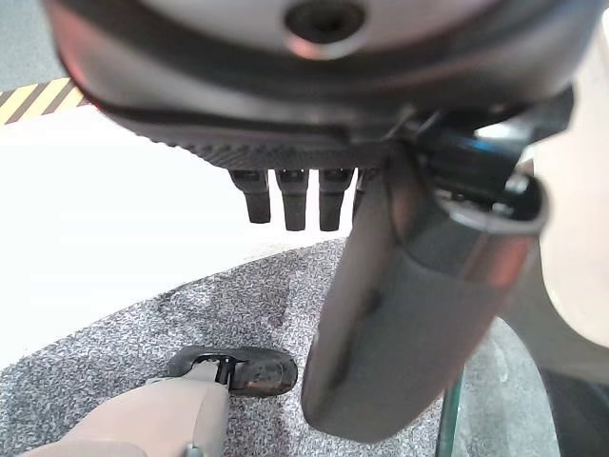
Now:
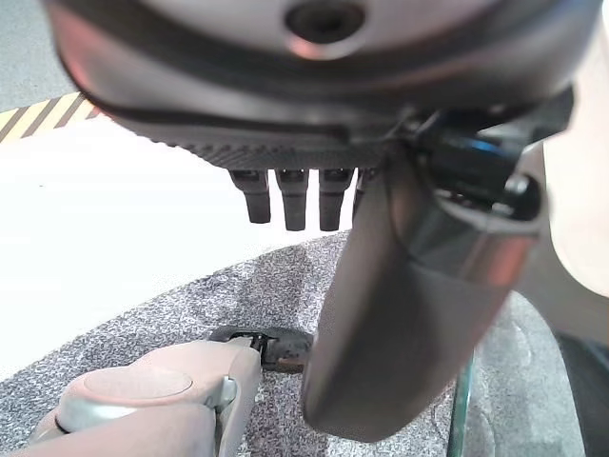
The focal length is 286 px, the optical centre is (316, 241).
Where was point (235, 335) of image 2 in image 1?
[199, 359]
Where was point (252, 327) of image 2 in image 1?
[220, 348]
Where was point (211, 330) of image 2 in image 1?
[174, 351]
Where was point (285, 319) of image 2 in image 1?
[258, 338]
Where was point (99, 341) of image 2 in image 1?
[46, 364]
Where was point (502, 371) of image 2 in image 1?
[481, 390]
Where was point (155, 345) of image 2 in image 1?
[110, 368]
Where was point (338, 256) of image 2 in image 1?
[316, 269]
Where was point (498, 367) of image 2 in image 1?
[477, 386]
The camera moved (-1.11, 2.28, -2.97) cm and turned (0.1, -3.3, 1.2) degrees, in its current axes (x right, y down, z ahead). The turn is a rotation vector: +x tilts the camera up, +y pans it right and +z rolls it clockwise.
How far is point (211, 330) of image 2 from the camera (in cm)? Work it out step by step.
In image 1: (174, 351)
Lens distortion: small
With the camera's turn undone = (174, 351) rotated by (-0.1, 3.3, -1.2) degrees = (196, 351)
Shift in y = 351 - 330 = 21 px
Pixels from centre = 351 - 241 = 110 px
Depth = (focal length * move down - pixels from centre * move ahead) / shift = (286 * 2.28 - 110 * (-2.97)) / 21 = (652.08 - (-326.7)) / 21 = 978.78 / 21 = 46.6 cm
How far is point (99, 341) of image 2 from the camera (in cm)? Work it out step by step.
In image 1: (46, 364)
Lens distortion: small
With the camera's turn undone = (46, 364) rotated by (-0.1, 3.3, -1.2) degrees = (78, 364)
Shift in y = 364 - 341 = 23 px
Pixels from centre = 364 - 241 = 123 px
Depth = (focal length * move down - pixels from centre * move ahead) / shift = (286 * 2.28 - 123 * (-2.97)) / 23 = (652.08 - (-365.31)) / 23 = 1017.39 / 23 = 44.2 cm
